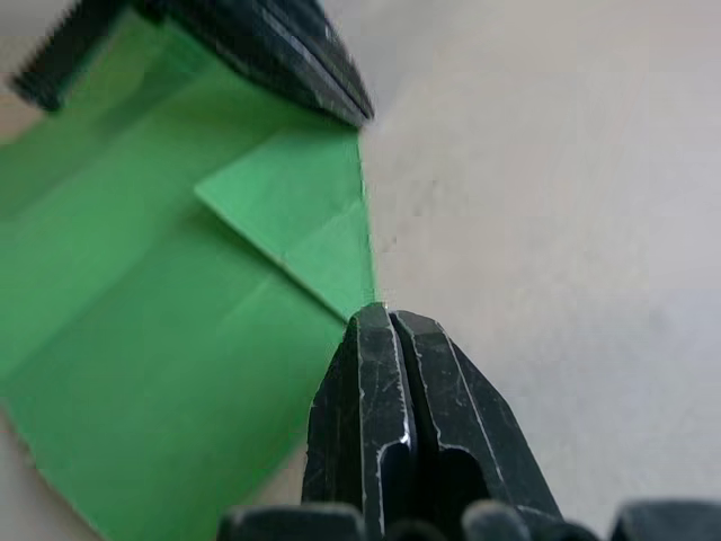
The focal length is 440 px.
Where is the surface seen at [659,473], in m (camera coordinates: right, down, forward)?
(0.061, 0.042, 0.089)

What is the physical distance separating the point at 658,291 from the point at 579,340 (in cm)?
2.4

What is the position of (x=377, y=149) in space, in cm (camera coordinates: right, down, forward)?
(0.5, -3.7, 13.9)

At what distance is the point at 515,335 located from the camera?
4.19 inches

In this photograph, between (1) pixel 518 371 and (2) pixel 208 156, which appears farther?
(2) pixel 208 156

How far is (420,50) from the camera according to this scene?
152 mm

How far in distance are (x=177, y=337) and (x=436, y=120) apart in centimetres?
10.1

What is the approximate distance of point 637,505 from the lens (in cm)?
4.7

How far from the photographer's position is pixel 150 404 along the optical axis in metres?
0.110

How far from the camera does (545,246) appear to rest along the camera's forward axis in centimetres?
11.6

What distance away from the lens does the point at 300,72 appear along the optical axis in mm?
130

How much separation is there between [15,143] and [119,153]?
0.047 meters

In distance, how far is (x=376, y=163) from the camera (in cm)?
13.7

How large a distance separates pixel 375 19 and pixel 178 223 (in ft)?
0.331

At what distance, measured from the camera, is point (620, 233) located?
0.114m

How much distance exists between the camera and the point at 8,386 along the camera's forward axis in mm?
120

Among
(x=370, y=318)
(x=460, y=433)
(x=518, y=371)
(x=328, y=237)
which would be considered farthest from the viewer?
(x=328, y=237)

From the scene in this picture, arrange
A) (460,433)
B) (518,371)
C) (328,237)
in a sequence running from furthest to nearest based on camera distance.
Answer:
(328,237)
(518,371)
(460,433)

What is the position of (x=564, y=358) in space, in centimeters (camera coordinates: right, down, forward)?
(4.8, 2.1, 10.2)

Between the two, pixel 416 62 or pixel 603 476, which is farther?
pixel 416 62

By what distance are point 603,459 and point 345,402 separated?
2.47 inches

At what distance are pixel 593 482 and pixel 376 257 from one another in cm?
7.3
